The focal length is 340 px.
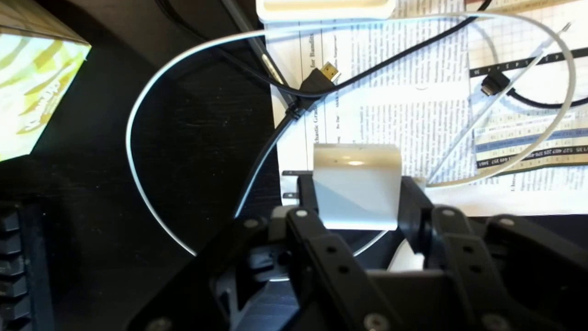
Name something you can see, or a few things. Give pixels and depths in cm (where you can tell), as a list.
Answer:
- white block (357, 188): 16.0 cm
- long thin white cord (128, 137)

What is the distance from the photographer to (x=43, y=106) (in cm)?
26.4

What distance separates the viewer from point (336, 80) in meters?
0.257

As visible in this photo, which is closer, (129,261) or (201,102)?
(201,102)

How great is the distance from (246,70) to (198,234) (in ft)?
0.496

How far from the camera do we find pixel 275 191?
0.944 ft

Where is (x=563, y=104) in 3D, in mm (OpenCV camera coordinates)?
(200, -46, 253)

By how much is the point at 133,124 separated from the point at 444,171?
257 mm

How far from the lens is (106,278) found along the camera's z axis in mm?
322

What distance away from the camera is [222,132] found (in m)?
0.276

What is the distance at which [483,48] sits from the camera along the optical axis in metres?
0.246

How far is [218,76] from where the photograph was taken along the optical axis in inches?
10.36

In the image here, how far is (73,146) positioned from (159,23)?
12.9cm

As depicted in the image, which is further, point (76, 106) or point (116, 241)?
point (116, 241)

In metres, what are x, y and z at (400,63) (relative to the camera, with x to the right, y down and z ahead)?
(0.078, -0.077, 0.251)

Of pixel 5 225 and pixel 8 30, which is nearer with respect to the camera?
pixel 8 30

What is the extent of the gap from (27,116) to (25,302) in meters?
0.164

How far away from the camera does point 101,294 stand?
327 mm
